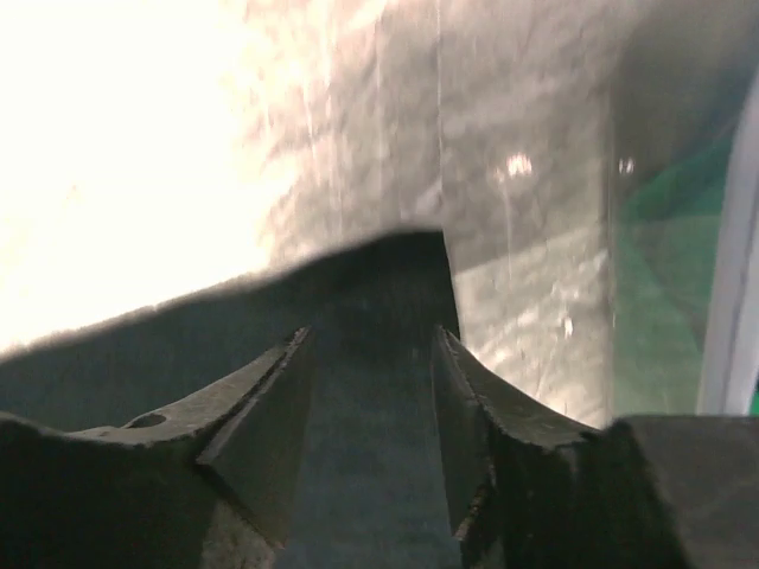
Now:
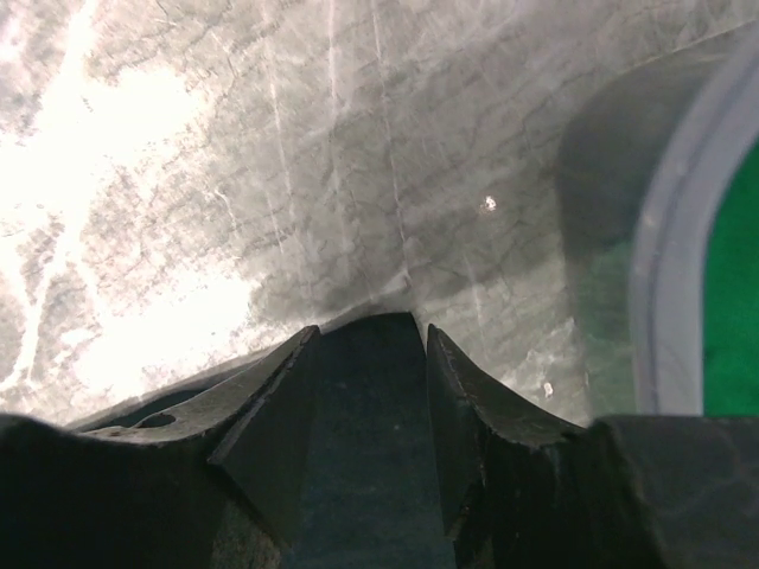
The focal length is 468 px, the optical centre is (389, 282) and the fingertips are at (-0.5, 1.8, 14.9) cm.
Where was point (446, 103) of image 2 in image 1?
[502, 2]
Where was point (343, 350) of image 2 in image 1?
[368, 267]
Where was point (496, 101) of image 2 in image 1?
[555, 3]
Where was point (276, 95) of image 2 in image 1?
out of view
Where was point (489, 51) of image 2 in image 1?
out of view
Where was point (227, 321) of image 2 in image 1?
[250, 227]
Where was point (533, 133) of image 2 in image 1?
[589, 43]
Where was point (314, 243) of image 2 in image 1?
[349, 147]
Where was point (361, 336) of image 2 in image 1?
[387, 254]
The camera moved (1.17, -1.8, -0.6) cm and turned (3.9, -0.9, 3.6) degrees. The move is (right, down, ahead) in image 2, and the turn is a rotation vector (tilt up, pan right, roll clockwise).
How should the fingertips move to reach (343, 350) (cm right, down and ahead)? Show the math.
In image 1: (368, 267)
Lens distortion: small
Corrected for the turn = (368, 267) rotated by (-3.9, 0.9, -3.6) degrees = (375, 300)
Parallax in y = 300 - 350 = -50 px
Pixels from centre = 300 - 282 = 18 px
Depth = (focal length × move down - pixels from centre × move ahead) / parallax = (468 × (-1.8) - 18 × (-0.6)) / (-50) = (-842.4 - (-10.8)) / (-50) = -831.6 / (-50) = 16.6 cm
Right of the camera = (x - centre x) × depth / focal length = (343 - 389) × 16.6 / 468 = -1.6 cm
Down from the camera = (y - centre y) × depth / focal length = (350 - 282) × 16.6 / 468 = 2.4 cm
From the fingertips = (right, down, depth) - fingertips = (-1.6, 2.4, 16.6) - (-0.5, 1.8, 14.9) = (-1.1, 0.6, 1.7) cm
Is that point where the fingertips would close? maybe
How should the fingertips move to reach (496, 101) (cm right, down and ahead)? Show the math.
In image 1: (555, 3)
Lens distortion: small
Corrected for the turn = (555, 3) rotated by (-3.9, 0.9, -3.6) degrees = (541, 34)
Parallax in y = 34 - 101 = -67 px
Pixels from centre = 34 - 282 = -248 px
Depth = (focal length × move down - pixels from centre × move ahead) / parallax = (468 × (-1.8) - (-248) × (-0.6)) / (-67) = (-842.4 - 148.8) / (-67) = -991.2 / (-67) = 14.8 cm
Right of the camera = (x - centre x) × depth / focal length = (496 - 389) × 14.8 / 468 = 3.4 cm
Down from the camera = (y - centre y) × depth / focal length = (101 - 282) × 14.8 / 468 = -5.7 cm
From the fingertips = (right, down, depth) - fingertips = (3.4, -5.7, 14.8) - (-0.5, 1.8, 14.9) = (3.9, -7.5, -0.1) cm
Is that point where the fingertips would close? no
